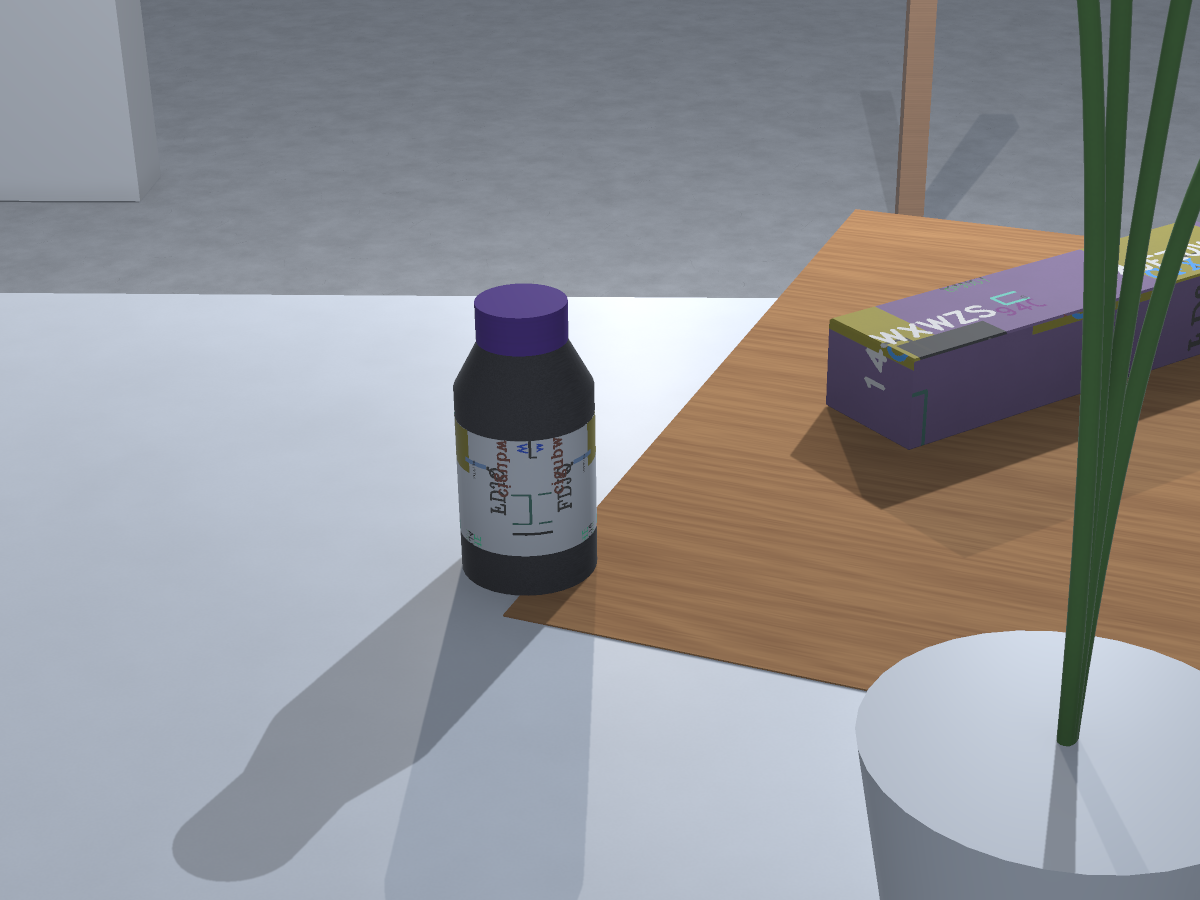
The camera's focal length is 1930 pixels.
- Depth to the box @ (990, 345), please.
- Approximately 73.3 cm.
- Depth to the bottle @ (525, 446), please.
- Approximately 61.3 cm.
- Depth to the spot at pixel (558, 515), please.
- Approximately 62.7 cm.
